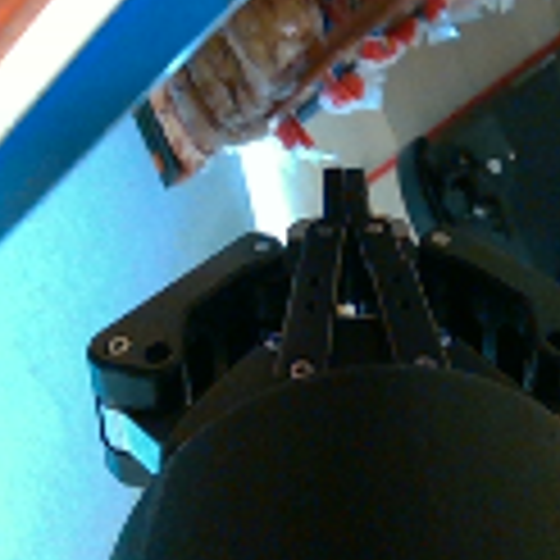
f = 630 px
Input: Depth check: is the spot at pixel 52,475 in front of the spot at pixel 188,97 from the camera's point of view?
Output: yes
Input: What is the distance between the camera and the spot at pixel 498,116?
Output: approximately 0.915 m
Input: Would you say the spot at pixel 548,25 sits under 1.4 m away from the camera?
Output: yes
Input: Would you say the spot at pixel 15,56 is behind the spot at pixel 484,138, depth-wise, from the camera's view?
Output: no
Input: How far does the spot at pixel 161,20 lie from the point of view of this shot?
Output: approximately 0.257 m
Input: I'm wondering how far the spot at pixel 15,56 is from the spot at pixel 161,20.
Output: approximately 0.064 m
